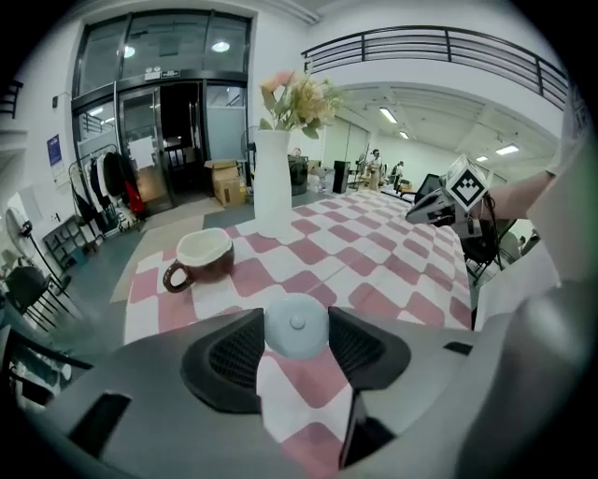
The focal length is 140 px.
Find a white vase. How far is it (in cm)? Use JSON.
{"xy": [273, 177], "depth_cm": 26.9}
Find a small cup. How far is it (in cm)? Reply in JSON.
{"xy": [196, 250], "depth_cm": 20.5}
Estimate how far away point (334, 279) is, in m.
0.244
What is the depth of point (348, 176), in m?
3.812
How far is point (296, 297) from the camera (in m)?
0.102
